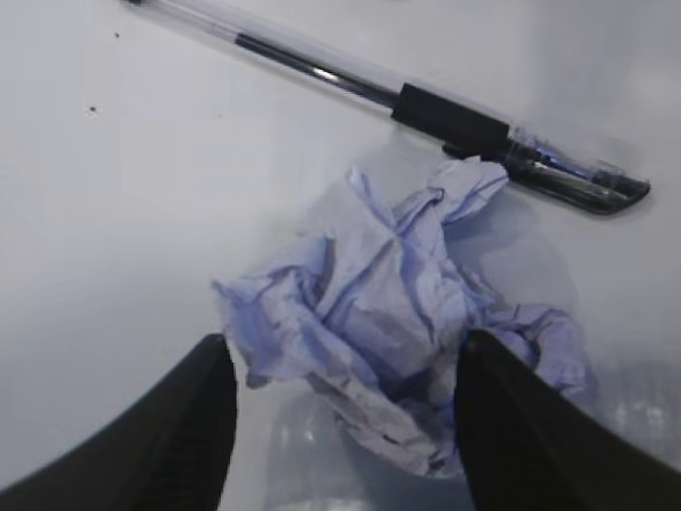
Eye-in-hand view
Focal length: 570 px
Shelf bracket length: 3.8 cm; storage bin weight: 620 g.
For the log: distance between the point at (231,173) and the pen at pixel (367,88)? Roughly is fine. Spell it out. Forty-five millimetres.
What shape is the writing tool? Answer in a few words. Long, thin and straight
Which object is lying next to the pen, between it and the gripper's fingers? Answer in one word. Paper
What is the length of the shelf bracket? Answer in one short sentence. The shelf bracket is 3.8 cm long.
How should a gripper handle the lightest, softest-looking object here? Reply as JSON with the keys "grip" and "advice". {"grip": "gentle", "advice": "Close the fingers around the middle of the crumpled paper and lift slowly so it does not tear."}
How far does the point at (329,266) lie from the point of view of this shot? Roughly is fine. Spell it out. One hundred nineteen millimetres.
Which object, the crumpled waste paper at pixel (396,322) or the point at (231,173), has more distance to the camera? The point at (231,173).
